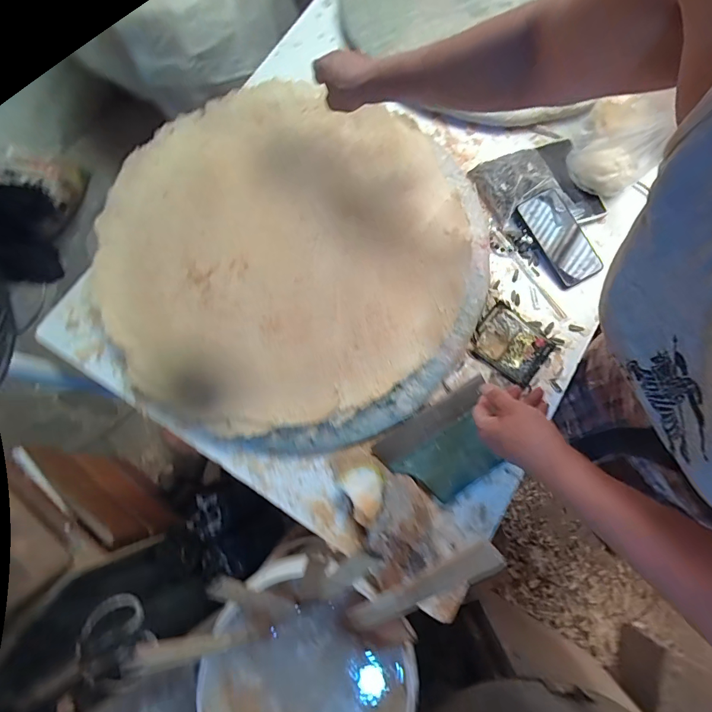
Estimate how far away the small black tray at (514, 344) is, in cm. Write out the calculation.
Opposite edges: (479, 323), (541, 367)
True span: about 11.8 cm
Span in the image = sqrt((541 - 479)^2 + (367 - 323)^2) = 76 px
Focal length: about 380 px
Depth = focal length * true span / span in the image = 380 * 11.8 / 76 = 59.0 cm
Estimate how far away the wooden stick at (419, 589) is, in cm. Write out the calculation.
Opposite edges: (353, 626), (498, 551)
True span: about 19.7 cm
Span in the image = sqrt((498 - 353)^2 + (626 - 551)^2) = 163 px
Depth = focal length * true span / span in the image = 380 * 19.7 / 163 = 45.9 cm
